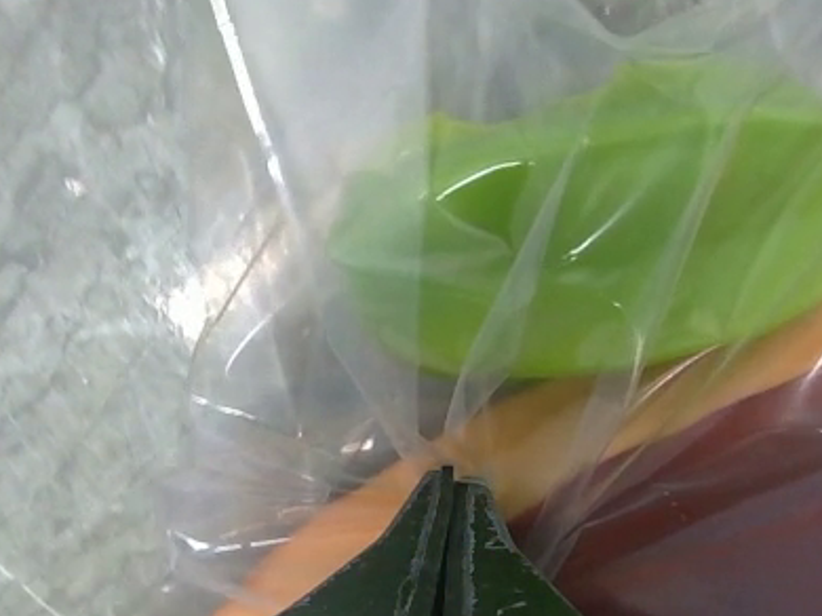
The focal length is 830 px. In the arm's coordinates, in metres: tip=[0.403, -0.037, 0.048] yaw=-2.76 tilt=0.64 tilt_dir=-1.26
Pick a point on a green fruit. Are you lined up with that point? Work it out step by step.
Green fruit: at (675, 209)
Going straight down, the gripper lands at: (459, 456)
Gap right in the picture ≈ 0.040 m
Gap up in the picture ≈ 0.050 m
Picture right, in the arm's axes = (cos(yaw), sin(yaw)) = (cos(-2.76), sin(-2.76)) = (-0.928, -0.372)
Picture up, in the arm's axes = (-sin(yaw), cos(yaw)) = (0.372, -0.928)
Move = gap right · picture right + gap up · picture up = 0.040 · (-0.928, -0.372) + 0.050 · (0.372, -0.928) = (-0.019, -0.061) m
Target = tip + move = (0.403, -0.037) + (-0.019, -0.061) = (0.384, -0.098) m
Distance to move = √((-0.019)² + (-0.061)²) = 0.064 m
Lined up (within 0.02 m)? 0.064 ≥ 0.02, so no
